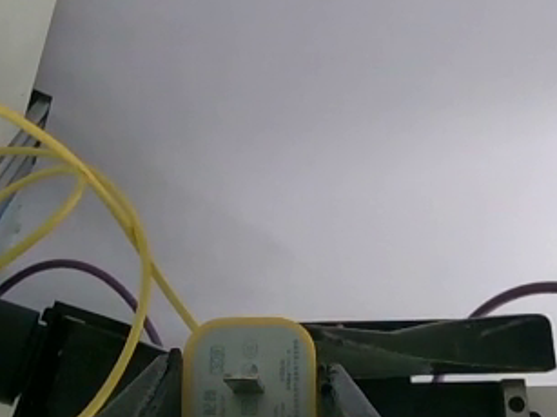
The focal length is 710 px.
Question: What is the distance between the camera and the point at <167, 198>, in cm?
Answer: Roughly 72.4 cm

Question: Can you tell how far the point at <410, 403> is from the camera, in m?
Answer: Roughly 0.255 m

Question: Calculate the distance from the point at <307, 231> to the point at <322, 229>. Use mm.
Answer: Roughly 15 mm

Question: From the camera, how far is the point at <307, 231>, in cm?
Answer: Roughly 74.3 cm

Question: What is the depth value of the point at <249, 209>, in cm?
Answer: Roughly 73.1 cm

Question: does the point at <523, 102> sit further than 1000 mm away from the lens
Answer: No

